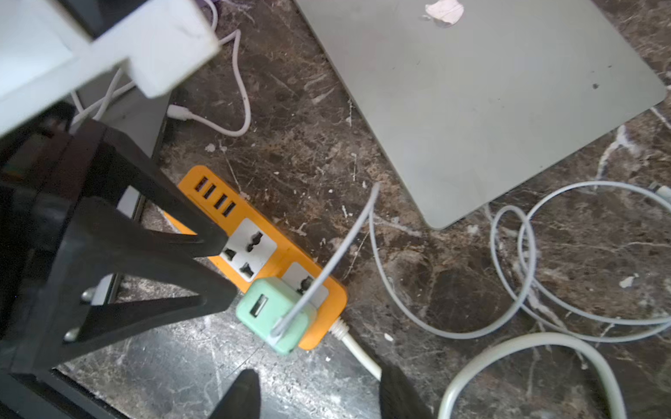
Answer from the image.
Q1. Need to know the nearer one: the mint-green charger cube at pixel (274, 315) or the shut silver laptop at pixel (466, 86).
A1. the mint-green charger cube

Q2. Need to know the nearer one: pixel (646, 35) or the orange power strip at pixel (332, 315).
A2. the orange power strip at pixel (332, 315)

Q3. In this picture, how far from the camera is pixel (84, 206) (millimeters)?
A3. about 93 mm

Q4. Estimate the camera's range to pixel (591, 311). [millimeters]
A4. about 226 mm

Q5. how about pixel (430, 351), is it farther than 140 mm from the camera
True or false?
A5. true

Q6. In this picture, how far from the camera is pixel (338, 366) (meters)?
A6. about 0.225 m

